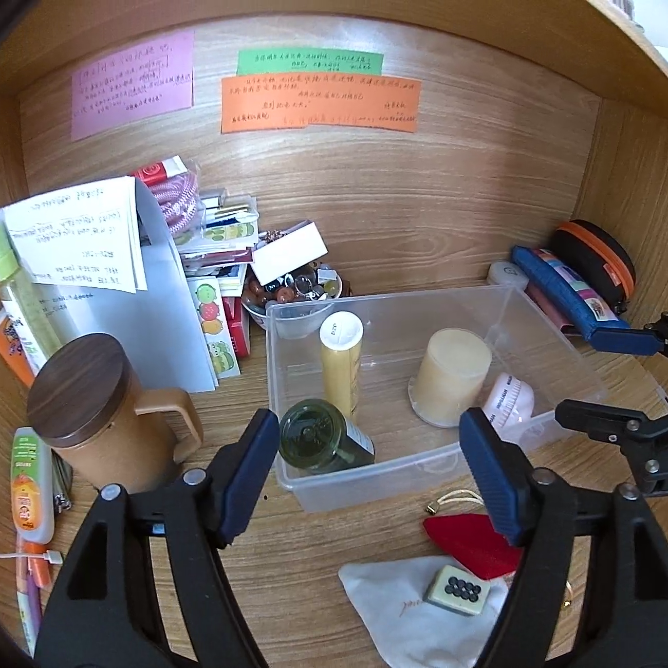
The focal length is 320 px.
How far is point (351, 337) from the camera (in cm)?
19.3
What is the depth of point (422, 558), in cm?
16.5
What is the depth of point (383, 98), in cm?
26.7
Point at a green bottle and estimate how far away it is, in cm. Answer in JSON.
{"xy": [317, 441], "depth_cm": 15.5}
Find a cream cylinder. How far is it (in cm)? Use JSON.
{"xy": [446, 386], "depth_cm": 23.5}
